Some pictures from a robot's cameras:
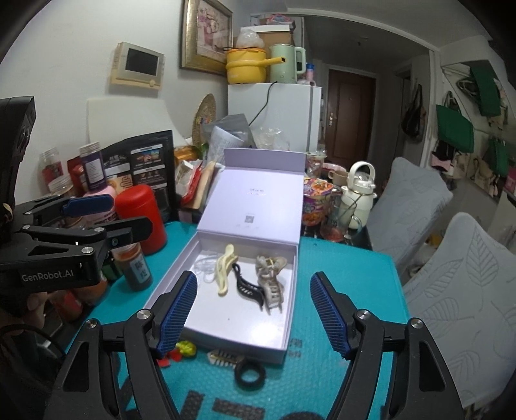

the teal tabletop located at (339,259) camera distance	419 mm
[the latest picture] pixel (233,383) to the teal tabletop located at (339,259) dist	337 mm
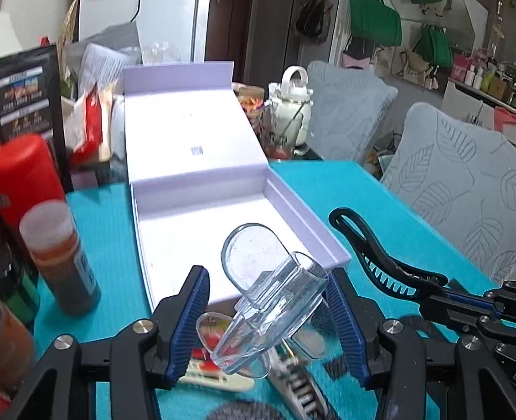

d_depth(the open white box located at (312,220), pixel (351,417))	164 mm
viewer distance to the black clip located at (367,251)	176 mm
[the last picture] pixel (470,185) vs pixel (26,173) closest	pixel (26,173)
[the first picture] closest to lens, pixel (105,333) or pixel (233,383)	pixel (105,333)
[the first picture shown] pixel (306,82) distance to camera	861 mm
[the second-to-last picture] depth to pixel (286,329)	277 mm
